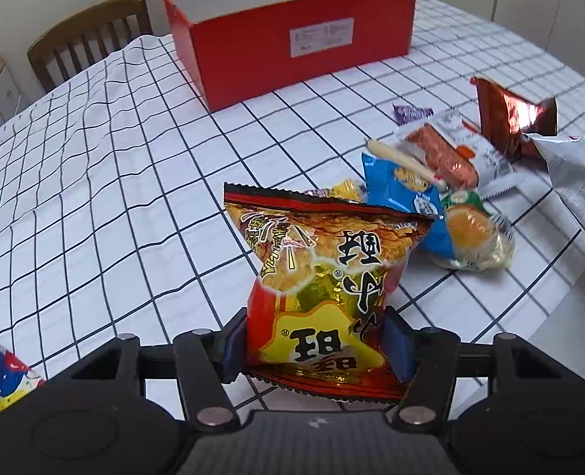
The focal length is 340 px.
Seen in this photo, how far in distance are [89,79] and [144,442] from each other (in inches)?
23.71

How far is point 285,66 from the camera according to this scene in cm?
34.1

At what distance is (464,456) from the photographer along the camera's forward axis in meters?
0.044

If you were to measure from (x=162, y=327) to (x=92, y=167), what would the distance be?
21.1 cm

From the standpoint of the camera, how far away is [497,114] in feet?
0.831

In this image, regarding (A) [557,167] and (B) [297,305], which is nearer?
(B) [297,305]

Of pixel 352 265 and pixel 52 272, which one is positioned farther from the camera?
pixel 52 272

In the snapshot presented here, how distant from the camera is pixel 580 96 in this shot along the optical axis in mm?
342

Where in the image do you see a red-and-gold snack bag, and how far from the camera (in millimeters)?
(321, 289), 121 millimeters

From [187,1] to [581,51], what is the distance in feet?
6.574

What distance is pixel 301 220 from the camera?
13.5cm

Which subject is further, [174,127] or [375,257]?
[174,127]

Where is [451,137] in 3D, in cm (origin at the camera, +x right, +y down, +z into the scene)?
(12.9, -8.2, 25.3)

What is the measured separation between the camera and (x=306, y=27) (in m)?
0.310

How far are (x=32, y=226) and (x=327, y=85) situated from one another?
1.175ft

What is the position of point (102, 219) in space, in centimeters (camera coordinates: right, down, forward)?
(-17.1, -1.6, 27.5)

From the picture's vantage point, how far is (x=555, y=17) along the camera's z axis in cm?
118.9

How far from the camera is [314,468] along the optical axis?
47mm
